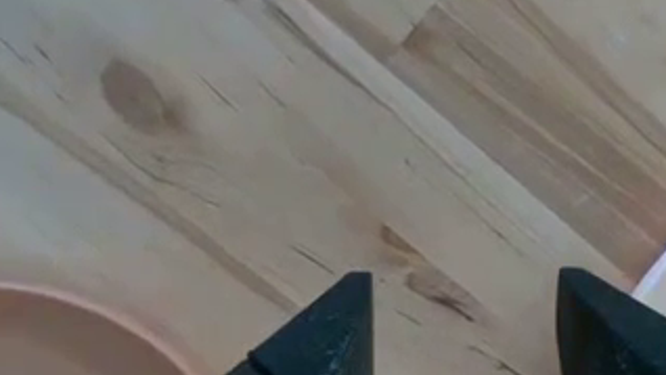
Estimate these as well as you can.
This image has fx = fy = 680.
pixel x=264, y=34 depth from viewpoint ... 24.5 centimetres.
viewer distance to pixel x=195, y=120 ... 24.9 centimetres.
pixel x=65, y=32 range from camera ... 24.6 centimetres.
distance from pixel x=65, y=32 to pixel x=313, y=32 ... 8.6 centimetres.
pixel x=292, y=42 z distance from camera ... 24.5 centimetres.
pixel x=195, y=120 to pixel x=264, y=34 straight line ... 3.9 centimetres.
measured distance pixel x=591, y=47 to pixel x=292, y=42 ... 11.0 centimetres.
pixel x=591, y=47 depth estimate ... 24.4 centimetres.
